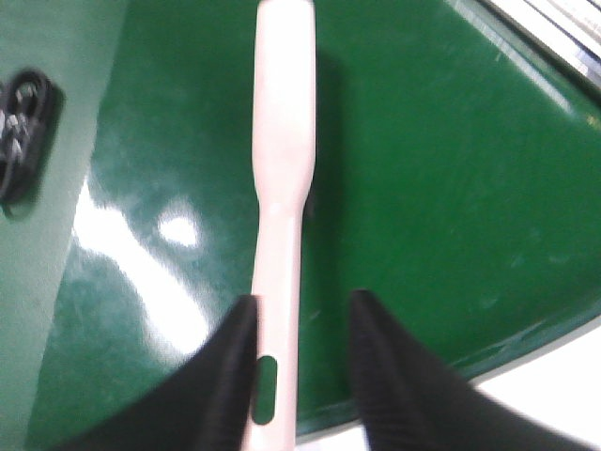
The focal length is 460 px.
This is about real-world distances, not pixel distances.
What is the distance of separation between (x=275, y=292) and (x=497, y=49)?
26.1cm

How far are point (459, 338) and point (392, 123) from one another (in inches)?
5.98

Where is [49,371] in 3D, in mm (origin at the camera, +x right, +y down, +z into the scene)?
(-155, 98, 286)

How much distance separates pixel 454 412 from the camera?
6.9cm

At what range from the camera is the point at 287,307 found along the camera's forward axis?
0.216 metres

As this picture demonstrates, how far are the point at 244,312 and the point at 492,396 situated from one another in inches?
6.45

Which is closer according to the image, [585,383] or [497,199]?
[585,383]

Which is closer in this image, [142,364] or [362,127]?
[142,364]

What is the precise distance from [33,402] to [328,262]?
0.650 ft

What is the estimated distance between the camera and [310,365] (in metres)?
0.282

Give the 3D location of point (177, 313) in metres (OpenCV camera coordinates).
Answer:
(-0.079, 0.065, 0.294)

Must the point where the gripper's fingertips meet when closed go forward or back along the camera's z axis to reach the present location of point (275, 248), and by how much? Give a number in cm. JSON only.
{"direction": "forward", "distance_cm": 11.4}

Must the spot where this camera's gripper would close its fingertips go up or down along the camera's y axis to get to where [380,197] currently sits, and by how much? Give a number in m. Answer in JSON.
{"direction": "up", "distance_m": 0.039}

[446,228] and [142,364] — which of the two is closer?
[142,364]

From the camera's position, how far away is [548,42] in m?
0.351

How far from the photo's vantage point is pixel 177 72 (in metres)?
0.352

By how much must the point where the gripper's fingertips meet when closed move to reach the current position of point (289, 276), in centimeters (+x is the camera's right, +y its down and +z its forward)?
(-0.6, 0.2, 10.5)

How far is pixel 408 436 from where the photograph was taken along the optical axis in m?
0.080

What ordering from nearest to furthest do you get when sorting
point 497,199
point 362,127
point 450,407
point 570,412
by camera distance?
point 450,407, point 570,412, point 497,199, point 362,127

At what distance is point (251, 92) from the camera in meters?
0.345

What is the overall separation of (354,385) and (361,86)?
0.815 feet

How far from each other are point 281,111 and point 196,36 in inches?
5.51

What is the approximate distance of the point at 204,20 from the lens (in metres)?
0.367

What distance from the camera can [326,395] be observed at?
27.6cm

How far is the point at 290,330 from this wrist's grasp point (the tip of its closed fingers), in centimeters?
9.4

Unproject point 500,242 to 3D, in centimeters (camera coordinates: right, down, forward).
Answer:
(12.8, 2.0, 30.2)

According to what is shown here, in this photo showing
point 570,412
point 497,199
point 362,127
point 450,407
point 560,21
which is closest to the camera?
point 450,407
